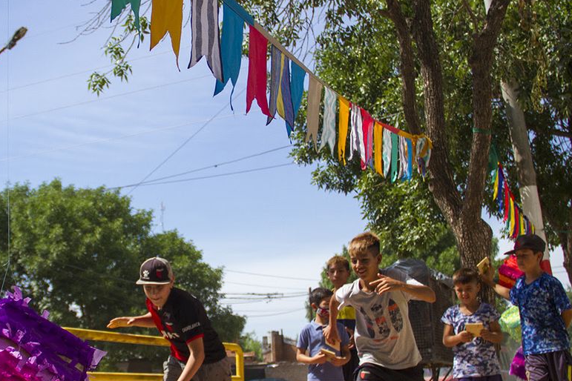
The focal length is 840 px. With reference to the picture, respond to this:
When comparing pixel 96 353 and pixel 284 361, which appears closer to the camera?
pixel 96 353

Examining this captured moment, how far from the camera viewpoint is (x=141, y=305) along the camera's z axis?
3457 centimetres

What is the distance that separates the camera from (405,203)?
13471 millimetres

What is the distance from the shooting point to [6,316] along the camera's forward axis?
11.4 ft

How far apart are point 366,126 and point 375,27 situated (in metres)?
2.56

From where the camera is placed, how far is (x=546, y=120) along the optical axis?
14.4 m

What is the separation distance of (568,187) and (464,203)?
7141mm

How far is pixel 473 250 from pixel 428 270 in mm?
2082

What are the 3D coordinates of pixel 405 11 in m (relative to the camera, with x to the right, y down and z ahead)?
(1.42, -2.15, 10.59)

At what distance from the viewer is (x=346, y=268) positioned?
687cm

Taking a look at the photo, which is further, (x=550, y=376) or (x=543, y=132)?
(x=543, y=132)

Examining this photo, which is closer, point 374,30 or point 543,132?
point 374,30

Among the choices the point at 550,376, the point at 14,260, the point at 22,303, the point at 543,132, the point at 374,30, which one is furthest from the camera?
the point at 14,260

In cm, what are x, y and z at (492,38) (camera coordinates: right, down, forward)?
(189, -141, 823)

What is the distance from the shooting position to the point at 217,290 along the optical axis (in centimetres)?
3955

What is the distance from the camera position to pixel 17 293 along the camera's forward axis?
11.9ft

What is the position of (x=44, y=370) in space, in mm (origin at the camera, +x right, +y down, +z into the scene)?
(-1040, 775, 3482)

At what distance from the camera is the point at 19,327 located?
138 inches

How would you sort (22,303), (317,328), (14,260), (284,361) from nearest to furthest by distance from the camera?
(22,303)
(317,328)
(14,260)
(284,361)

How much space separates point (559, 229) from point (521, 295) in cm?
955

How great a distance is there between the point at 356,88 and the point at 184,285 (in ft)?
86.2

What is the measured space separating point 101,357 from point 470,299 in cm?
350

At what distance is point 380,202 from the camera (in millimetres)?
14831
